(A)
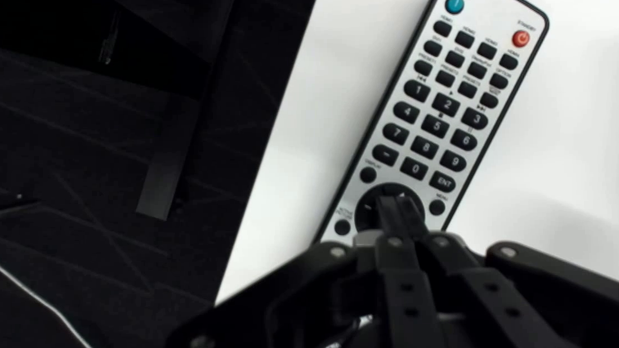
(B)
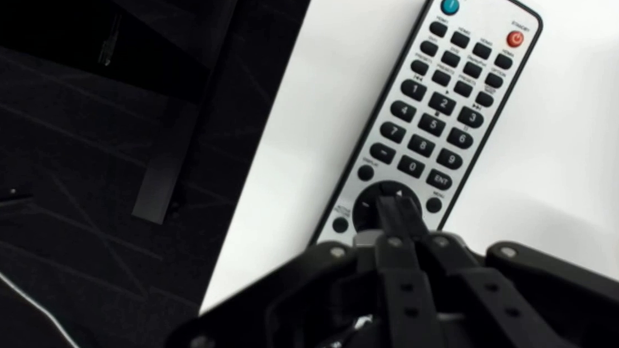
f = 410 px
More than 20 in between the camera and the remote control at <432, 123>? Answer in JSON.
{"answer": false}
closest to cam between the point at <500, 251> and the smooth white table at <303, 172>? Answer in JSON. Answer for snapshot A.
{"answer": "point at <500, 251>"}
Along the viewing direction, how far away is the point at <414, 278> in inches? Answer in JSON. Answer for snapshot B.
{"answer_in": 4.0}
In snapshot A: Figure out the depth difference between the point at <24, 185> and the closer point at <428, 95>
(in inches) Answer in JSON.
{"answer_in": 27.8}
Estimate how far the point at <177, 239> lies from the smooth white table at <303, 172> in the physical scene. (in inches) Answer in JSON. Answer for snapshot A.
{"answer_in": 30.1}
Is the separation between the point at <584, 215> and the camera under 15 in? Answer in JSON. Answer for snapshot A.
{"answer": true}
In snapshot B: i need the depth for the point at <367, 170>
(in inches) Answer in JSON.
{"answer_in": 7.2}
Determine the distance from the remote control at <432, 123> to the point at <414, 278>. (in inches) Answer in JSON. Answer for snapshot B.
{"answer_in": 3.9}
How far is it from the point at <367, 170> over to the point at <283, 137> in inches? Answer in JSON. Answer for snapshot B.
{"answer_in": 1.8}
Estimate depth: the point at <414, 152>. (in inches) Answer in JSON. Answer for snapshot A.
{"answer_in": 7.1}
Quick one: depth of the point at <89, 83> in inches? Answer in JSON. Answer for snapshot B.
{"answer_in": 34.1}
